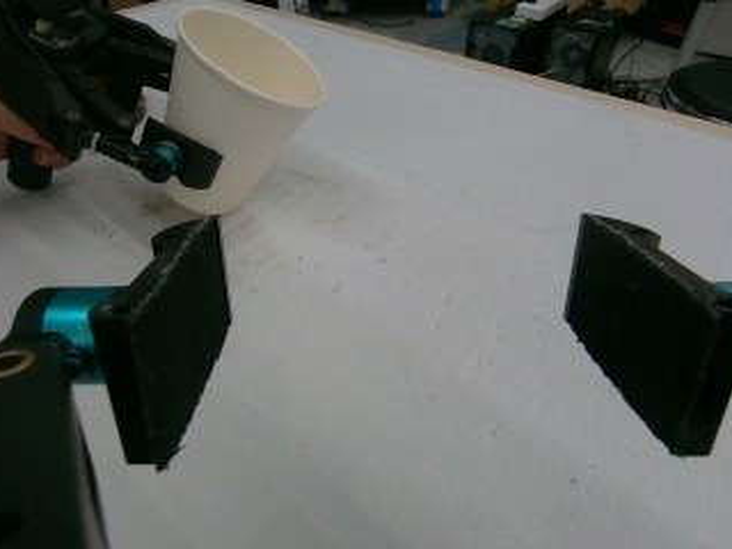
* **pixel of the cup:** (x=241, y=101)
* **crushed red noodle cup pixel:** No crushed red noodle cup in view.
